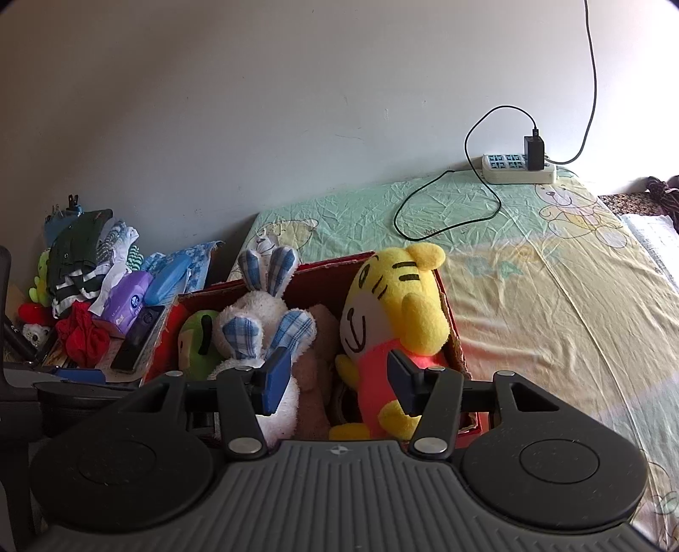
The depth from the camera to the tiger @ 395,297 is 227 mm.
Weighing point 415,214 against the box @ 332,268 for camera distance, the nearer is the box @ 332,268.
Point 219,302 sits 340 mm from the camera.
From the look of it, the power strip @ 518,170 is 559 mm from the camera.
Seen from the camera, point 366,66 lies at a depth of 530 mm.
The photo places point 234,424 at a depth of 63 mm.
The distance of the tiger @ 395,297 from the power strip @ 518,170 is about 525 mm.
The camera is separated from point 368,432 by 225 mm.
